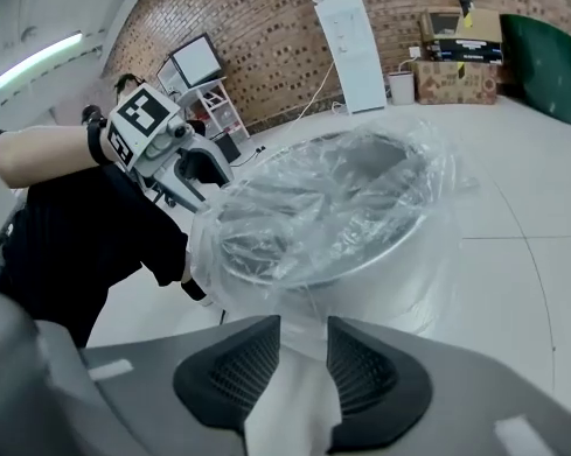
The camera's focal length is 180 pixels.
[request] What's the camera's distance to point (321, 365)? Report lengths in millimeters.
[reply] 291 millimeters
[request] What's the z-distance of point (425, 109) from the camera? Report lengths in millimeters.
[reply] 829 millimeters
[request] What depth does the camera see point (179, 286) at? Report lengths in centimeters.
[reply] 66.5 centimeters
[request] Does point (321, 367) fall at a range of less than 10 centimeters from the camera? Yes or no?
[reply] no
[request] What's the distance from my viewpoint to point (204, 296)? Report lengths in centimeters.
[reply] 51.2 centimeters
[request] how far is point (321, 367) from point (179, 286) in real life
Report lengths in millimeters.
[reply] 636 millimeters
